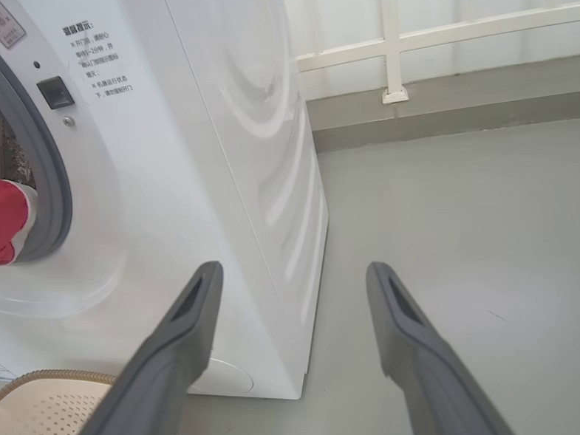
> How far away does the surface at (354, 298) sit from the point where this was shot, in inches? Number only.
25.6
> Along the viewing direction, how far away is the surface at (119, 354), in inches? Number only.
18.8
> In this image, is the surface at (529, 91) over 90 inches away from the camera?
no
> What is the depth value of the surface at (428, 391), in inches? Number only.
2.6
> Does the surface at (578, 178) sit beyond the 20 inches mark from the camera?
yes
> Say how far the surface at (354, 298) is from the surface at (428, 391). (Unit: inches) Number only.
23.7
